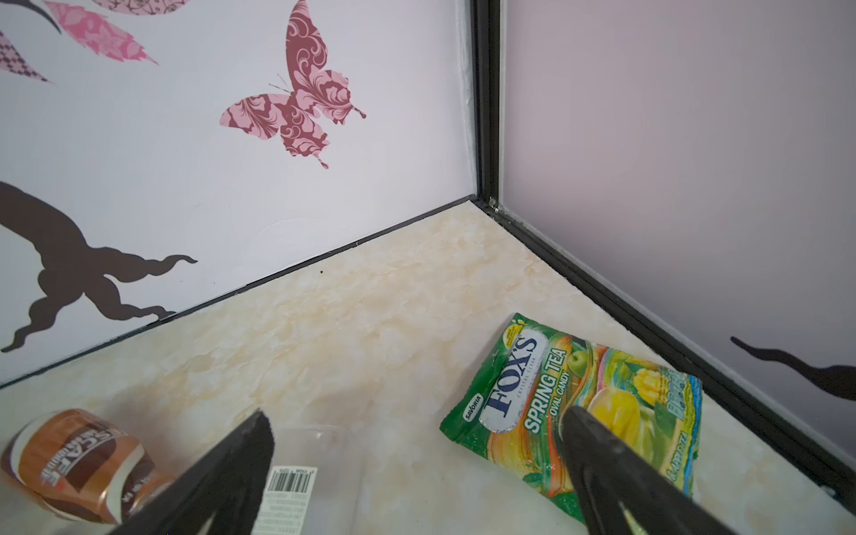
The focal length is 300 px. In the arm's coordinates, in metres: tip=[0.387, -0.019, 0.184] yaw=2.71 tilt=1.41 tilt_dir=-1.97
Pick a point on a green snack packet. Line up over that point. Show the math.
Green snack packet: at (545, 372)
Spot straight below the gripper: below the image
Offset right in the image ≈ 0.084 m
Offset up in the image ≈ 0.097 m
Image right, in the arm's axes = (cos(yaw), sin(yaw)) = (cos(2.71), sin(2.71)) = (-0.908, 0.418)
Image up, in the arm's axes = (-sin(yaw), cos(yaw)) = (-0.418, -0.908)
Move = offset right × image right + offset up × image up = 0.084 × (-0.908, 0.418) + 0.097 × (-0.418, -0.908) = (-0.117, -0.053) m
New position = tip + move = (0.387, -0.019) + (-0.117, -0.053) = (0.270, -0.072) m
Length of the move = √((-0.117)² + (-0.053)²) = 0.128 m
Already lined up (within 0.02 m)? 0.128 ≥ 0.02, so no
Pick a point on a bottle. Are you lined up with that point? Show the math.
Bottle: at (76, 463)
Spot straight below the gripper: below the image
Offset right in the image ≈ -0.288 m
Offset up in the image ≈ 0.056 m
Image right, in the arm's axes = (cos(yaw), sin(yaw)) = (cos(2.71), sin(2.71)) = (-0.908, 0.418)
Image up, in the arm's axes = (-sin(yaw), cos(yaw)) = (-0.418, -0.908)
Move = offset right × image right + offset up × image up = -0.288 × (-0.908, 0.418) + 0.056 × (-0.418, -0.908) = (0.238, -0.171) m
New position = tip + move = (0.387, -0.019) + (0.238, -0.171) = (0.625, -0.190) m
Length of the move = √(0.238² + (-0.171)²) = 0.293 m
Lined up (within 0.02 m)? 0.293 ≥ 0.02, so no
